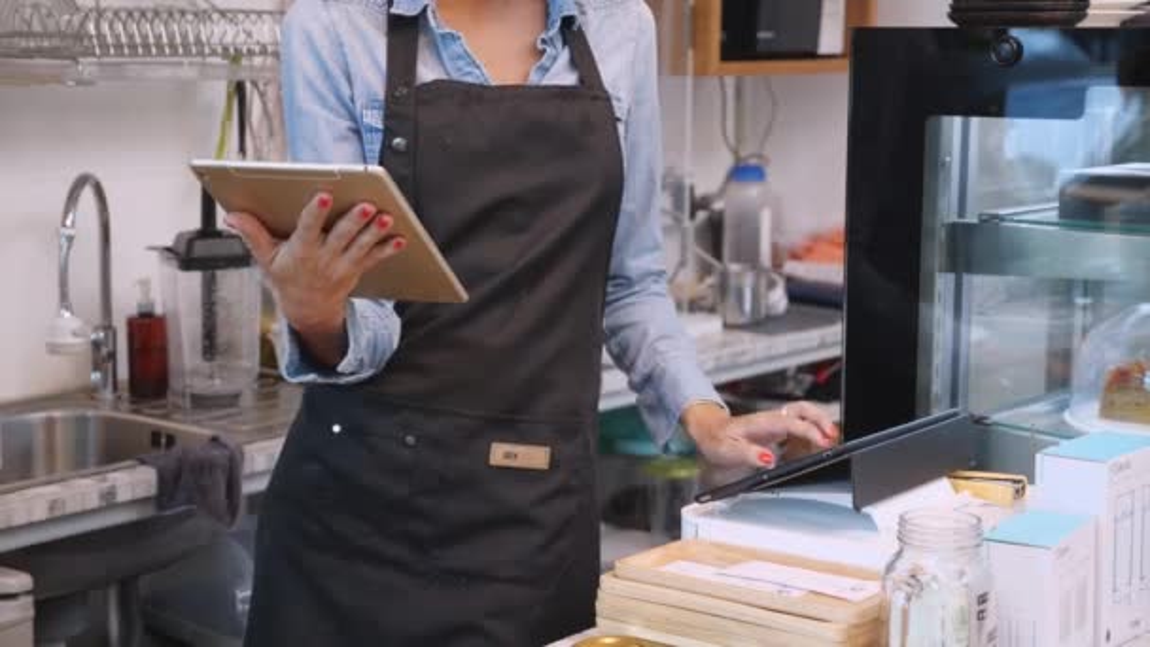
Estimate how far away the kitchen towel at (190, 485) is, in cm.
377.4
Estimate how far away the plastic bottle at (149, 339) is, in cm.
422.6
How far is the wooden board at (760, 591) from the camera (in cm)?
267.7
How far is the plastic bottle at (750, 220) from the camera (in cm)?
529.0
